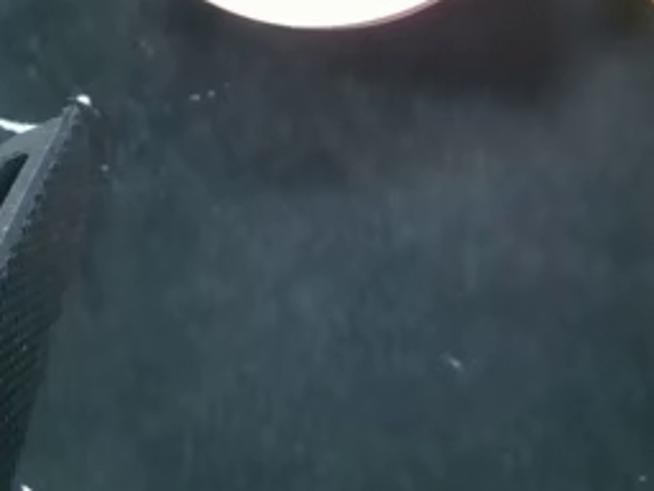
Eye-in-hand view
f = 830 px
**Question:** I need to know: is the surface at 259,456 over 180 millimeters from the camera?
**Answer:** yes

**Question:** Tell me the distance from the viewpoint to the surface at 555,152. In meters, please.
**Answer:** Estimated at 0.278 meters.

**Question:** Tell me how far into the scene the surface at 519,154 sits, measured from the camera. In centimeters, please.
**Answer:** Its depth is about 27.9 centimeters.

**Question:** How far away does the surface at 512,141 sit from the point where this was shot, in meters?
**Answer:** 0.281 meters.

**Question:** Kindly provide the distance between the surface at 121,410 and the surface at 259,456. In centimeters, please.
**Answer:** About 4.7 centimeters apart.

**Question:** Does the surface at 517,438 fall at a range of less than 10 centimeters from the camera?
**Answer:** no

